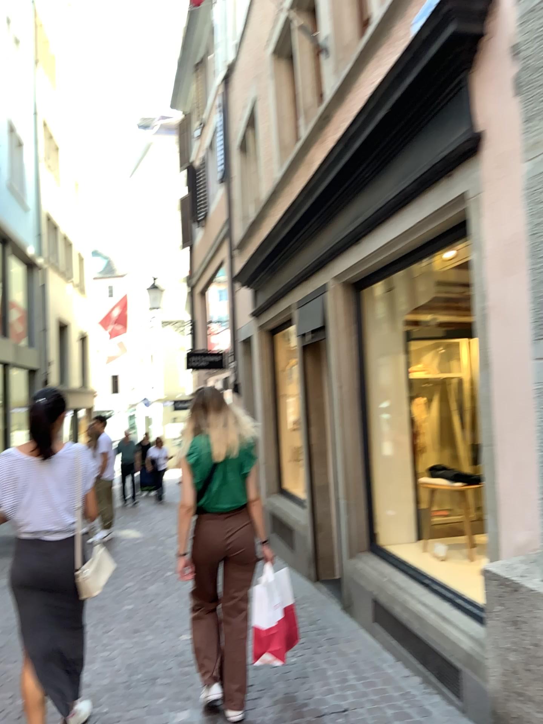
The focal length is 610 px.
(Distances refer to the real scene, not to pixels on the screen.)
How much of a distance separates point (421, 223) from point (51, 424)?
2106mm

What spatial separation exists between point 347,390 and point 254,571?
1785 mm

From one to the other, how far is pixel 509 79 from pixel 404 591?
2.77 m

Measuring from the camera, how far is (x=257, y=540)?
10.3ft

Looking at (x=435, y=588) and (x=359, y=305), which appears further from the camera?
(x=359, y=305)

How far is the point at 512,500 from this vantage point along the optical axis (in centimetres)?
238

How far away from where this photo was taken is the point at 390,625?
380 cm

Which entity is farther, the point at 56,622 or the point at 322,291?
the point at 322,291

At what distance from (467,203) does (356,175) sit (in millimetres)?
1301

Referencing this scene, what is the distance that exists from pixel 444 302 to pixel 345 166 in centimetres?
142

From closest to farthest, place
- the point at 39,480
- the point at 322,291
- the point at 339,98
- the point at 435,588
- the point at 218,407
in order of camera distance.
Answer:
1. the point at 39,480
2. the point at 218,407
3. the point at 435,588
4. the point at 339,98
5. the point at 322,291

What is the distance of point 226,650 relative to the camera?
304 centimetres

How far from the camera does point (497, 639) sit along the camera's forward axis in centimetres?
226

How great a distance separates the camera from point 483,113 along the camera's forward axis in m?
2.56

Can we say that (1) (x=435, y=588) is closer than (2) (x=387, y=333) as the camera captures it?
Yes

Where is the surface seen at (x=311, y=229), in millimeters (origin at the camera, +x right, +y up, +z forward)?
(309, 1050, 4859)

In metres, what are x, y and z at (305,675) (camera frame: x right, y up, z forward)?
(0.19, -1.79, 3.43)

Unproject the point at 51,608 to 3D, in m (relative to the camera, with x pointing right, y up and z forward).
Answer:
(-1.03, -1.16, 2.82)

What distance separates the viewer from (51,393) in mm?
2793

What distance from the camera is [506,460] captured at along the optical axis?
7.93ft

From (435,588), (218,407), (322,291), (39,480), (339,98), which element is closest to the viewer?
(39,480)

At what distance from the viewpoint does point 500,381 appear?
97.6 inches

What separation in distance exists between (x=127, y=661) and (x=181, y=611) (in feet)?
3.09
